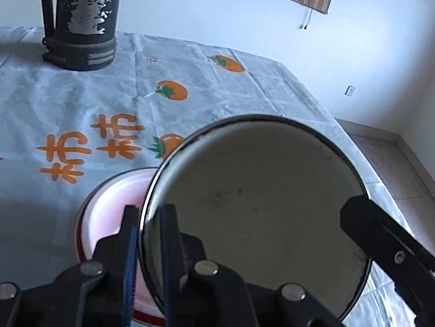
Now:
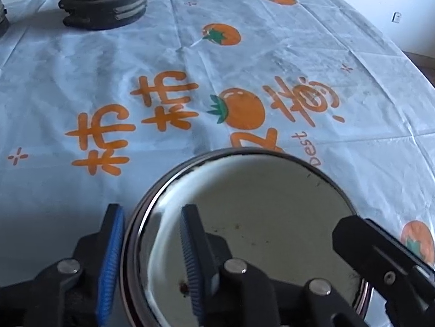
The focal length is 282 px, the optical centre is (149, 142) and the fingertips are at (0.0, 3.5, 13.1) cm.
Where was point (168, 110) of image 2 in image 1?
[118, 143]
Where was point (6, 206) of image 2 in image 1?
out of view
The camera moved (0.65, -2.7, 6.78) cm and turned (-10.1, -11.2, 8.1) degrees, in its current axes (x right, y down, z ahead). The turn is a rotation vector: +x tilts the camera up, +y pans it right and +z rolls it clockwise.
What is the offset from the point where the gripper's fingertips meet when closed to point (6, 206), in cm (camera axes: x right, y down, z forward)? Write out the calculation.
In image 1: out of view, so can't triangulate
Estimated depth ≈ 20.5 cm
Right of the camera ≈ -11.7 cm
Down from the camera ≈ 5.3 cm
Offset = (right, down, depth) - fingertips = (-11.7, 5.3, 20.5) - (0.0, 3.5, 13.1) = (-11.7, 1.8, 7.4) cm
Between the fingers? no
